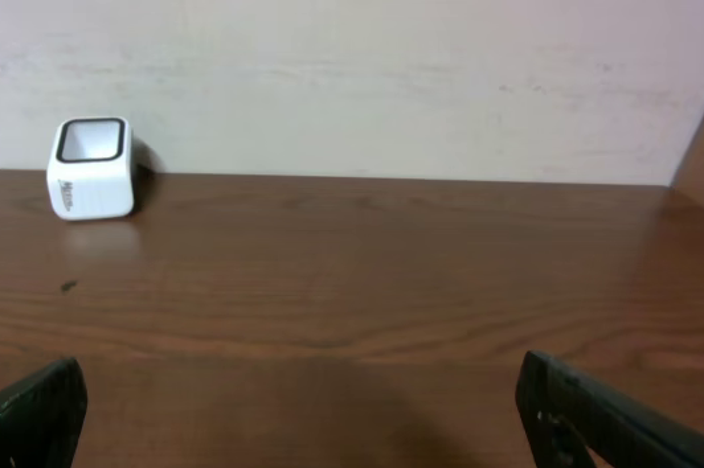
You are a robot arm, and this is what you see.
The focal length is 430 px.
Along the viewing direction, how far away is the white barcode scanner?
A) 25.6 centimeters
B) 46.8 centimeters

B

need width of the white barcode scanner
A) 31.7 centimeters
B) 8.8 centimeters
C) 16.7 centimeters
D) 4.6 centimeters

B

